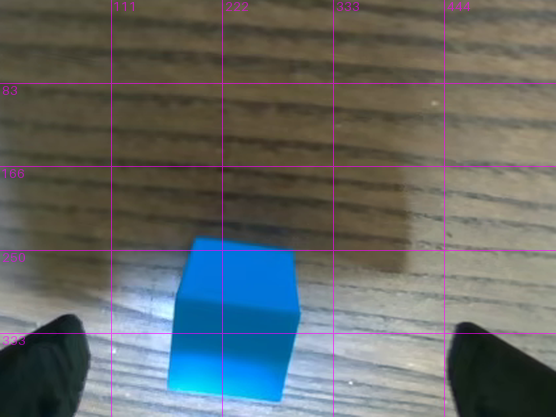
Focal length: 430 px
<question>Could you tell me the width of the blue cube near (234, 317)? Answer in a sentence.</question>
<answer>The estimated width of the blue cube near (234, 317) is 0.026 meters.</answer>
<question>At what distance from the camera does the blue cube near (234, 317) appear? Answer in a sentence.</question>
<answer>Along the camera's viewing axis, the blue cube near (234, 317) is 0.090 meters out.</answer>
